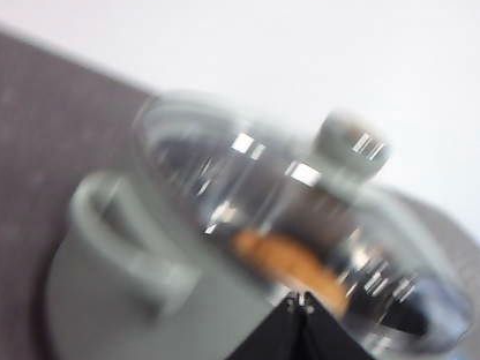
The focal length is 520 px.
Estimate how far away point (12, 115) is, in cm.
51.6
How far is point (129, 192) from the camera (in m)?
0.264
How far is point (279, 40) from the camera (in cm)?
83.7
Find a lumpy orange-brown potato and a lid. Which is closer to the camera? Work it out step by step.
Lumpy orange-brown potato: pixel (279, 255), depth ≈ 34.3 cm
Lid: pixel (292, 209), depth ≈ 38.3 cm
Compare the depths: 34.3 < 38.3
Closer to the camera: lumpy orange-brown potato
